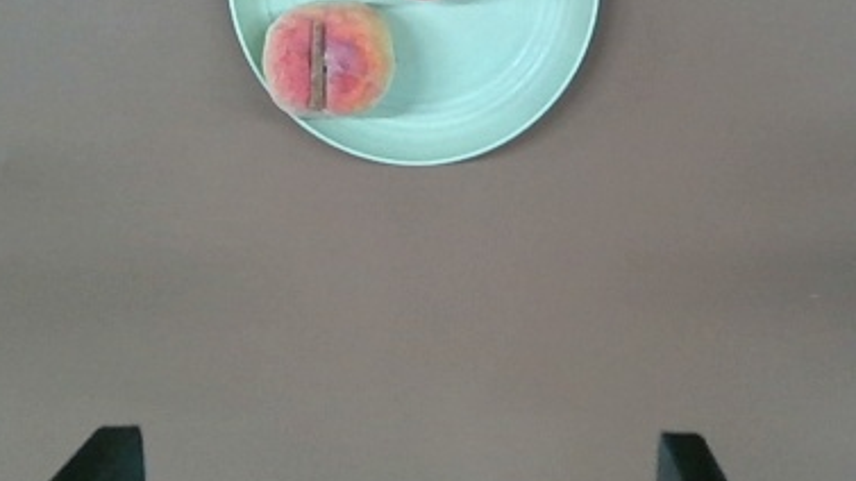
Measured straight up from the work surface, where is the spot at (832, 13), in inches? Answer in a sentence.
Its height is 0.0 inches.
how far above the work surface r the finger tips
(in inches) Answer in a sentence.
The drop is 16.0 inches.
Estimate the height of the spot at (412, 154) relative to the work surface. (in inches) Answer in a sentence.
Its height is 0.8 inches.
